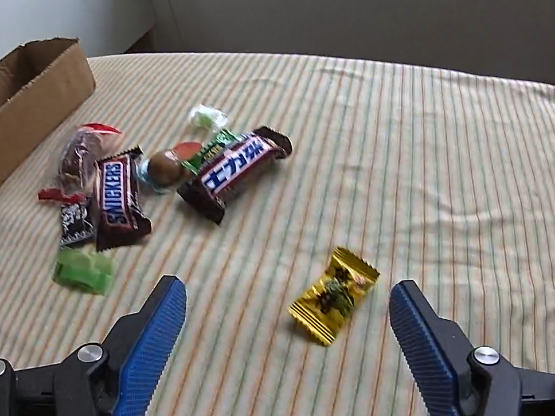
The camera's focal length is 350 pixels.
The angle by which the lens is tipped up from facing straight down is 38 deg.
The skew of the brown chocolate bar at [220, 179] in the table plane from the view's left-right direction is 48 deg.
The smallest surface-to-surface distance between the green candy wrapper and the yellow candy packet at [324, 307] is 0.11 m.
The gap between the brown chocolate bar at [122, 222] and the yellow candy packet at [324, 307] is 0.10 m.
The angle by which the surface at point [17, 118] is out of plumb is 10 deg.
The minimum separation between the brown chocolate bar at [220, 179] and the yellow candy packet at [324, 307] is 0.07 m.
